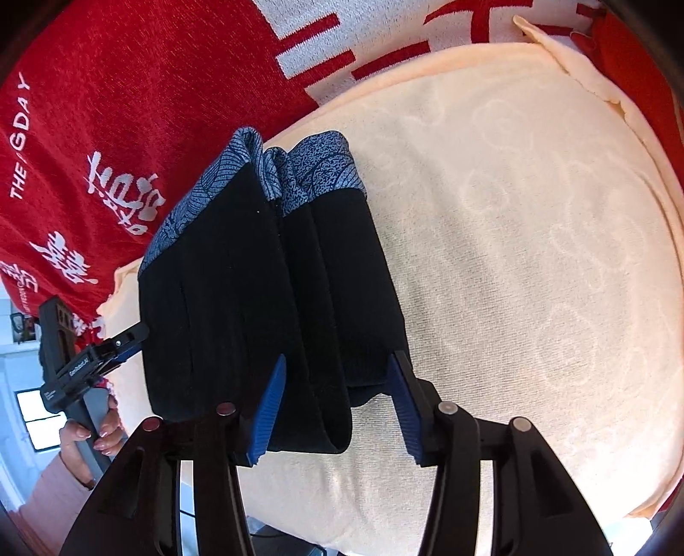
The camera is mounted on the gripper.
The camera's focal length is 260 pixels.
how much further back is the spot at pixel (x=137, y=393) compared to the waistband at (x=299, y=171)
A rough figure will do.
About 280 millimetres
how much further back is the spot at pixel (x=208, y=150) compared to the towel at (x=535, y=257)
A rough figure will do.
About 102 millimetres
Estimate depth: the folded pants at (x=257, y=300). A rough figure will do.
About 142 millimetres
Say which is nearer to the lens: the spot at pixel (x=226, y=339) or the spot at pixel (x=326, y=382).
The spot at pixel (x=326, y=382)
Does the spot at pixel (x=500, y=320) or the spot at pixel (x=428, y=246) sit farther from the camera?
The spot at pixel (x=428, y=246)
